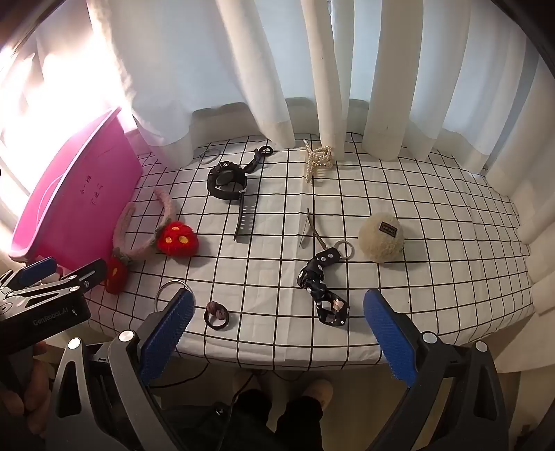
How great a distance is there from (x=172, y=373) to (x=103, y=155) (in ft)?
3.576

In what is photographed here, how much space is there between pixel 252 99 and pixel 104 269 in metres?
0.346

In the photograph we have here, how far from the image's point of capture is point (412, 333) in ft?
0.223

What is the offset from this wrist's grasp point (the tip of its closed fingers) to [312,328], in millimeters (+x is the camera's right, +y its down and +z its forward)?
(42, 81, 121)

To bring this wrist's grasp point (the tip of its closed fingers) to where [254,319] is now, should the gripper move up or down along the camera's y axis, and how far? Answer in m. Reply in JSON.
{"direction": "down", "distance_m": 0.072}

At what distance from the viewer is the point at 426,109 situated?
0.284 metres

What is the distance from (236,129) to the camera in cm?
43.6

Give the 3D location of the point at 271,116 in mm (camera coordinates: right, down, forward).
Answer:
(-13, -216, 342)

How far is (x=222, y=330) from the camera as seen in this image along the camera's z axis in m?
0.258

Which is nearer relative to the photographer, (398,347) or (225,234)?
(398,347)

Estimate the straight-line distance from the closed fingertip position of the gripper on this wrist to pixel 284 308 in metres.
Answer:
0.149

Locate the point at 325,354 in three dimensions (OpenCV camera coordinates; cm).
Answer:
(5.9, 14.8, 23.4)

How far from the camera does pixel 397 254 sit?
0.938 feet

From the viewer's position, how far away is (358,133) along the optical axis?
426mm

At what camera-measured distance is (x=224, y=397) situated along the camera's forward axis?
31.63 inches

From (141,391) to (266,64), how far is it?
0.374 meters

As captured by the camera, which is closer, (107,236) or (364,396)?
(107,236)

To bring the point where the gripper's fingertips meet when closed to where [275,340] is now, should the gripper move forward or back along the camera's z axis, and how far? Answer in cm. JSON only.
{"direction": "forward", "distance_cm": 11.8}

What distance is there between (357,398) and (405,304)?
2.794 feet

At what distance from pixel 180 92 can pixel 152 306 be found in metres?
0.405

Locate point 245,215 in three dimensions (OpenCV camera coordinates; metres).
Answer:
(-0.054, -0.033, 0.343)

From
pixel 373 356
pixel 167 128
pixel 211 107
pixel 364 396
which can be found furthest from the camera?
pixel 364 396

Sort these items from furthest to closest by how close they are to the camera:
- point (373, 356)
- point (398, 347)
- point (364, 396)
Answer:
1. point (364, 396)
2. point (373, 356)
3. point (398, 347)

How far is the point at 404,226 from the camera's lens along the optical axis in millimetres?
307

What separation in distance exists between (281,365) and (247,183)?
304mm

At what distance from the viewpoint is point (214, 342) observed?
25.1 centimetres

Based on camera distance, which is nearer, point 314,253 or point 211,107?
point 314,253
